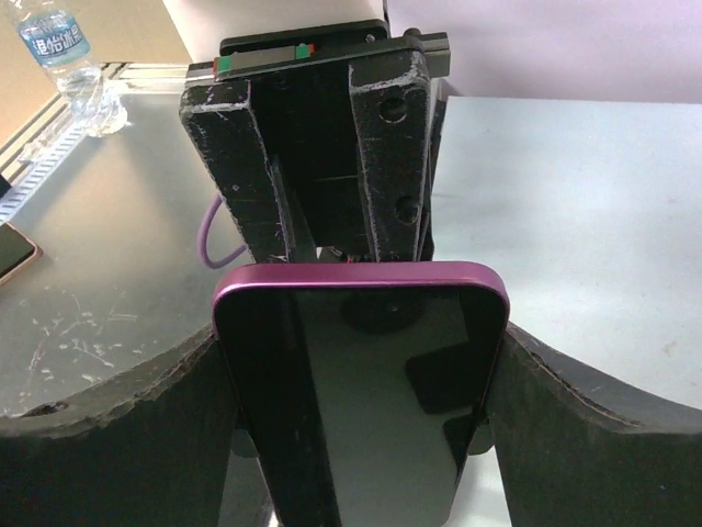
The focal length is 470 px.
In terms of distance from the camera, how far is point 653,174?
0.480 metres

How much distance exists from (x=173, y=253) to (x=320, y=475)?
39.6 centimetres

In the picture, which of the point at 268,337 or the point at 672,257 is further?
the point at 672,257

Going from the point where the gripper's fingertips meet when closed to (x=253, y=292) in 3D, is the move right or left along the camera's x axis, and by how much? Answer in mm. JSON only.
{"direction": "left", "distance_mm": 25}

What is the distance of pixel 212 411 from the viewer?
0.114m

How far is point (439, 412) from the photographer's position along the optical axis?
0.410 ft

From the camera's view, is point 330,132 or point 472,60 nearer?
point 330,132

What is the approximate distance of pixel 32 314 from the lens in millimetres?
460

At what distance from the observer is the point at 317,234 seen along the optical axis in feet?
0.614

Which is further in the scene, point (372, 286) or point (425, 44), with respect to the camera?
point (425, 44)

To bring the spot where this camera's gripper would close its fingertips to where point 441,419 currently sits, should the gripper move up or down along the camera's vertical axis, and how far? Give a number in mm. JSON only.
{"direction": "down", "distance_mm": 24}

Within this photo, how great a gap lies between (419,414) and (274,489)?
0.180 feet

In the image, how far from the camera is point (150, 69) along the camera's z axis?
74.7 cm

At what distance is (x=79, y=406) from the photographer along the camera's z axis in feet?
0.256

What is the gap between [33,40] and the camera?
547 millimetres

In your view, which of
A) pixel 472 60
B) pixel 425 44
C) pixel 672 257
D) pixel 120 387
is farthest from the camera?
pixel 472 60

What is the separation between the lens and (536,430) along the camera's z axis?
0.096 metres

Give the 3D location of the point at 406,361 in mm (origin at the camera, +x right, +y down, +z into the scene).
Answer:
(14, 24, 115)

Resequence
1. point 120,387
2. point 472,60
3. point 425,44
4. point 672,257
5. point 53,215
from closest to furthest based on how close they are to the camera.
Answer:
point 120,387 < point 425,44 < point 672,257 < point 53,215 < point 472,60

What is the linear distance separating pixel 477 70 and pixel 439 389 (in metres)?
0.602

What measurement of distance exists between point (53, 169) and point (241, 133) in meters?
0.604

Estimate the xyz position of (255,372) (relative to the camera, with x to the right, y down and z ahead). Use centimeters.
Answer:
(-2.4, 2.7, 11.8)

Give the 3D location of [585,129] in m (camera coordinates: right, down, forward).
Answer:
(0.272, -0.156, 0.538)

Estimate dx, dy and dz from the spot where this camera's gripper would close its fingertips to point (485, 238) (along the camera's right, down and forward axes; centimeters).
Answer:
(12.6, -4.2, 30.3)

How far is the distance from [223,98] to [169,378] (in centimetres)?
7.4

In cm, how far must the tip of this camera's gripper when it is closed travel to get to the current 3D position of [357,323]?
4.1

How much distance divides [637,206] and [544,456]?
0.448 metres
